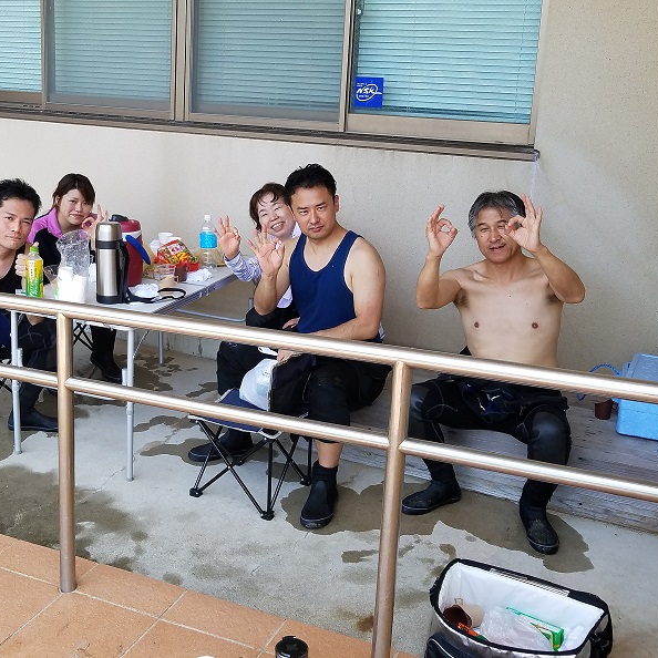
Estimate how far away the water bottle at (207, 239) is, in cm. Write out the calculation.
Edges: (209, 214), (209, 270)
Actual size ≈ 25.7 cm
Apparent size = 270 − 214 = 56 px
Focal length ≈ 840 px
Depth = focal length × actual size ÷ apparent size = 840 × 25.7 ÷ 56 = 385.5 cm
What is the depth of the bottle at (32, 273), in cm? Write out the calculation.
Edges: (34, 242), (34, 297)
Actual size ≈ 20.9 cm
Apparent size = 297 − 242 = 55 px
Depth = focal length × actual size ÷ apparent size = 840 × 20.9 ÷ 55 = 319.2 cm
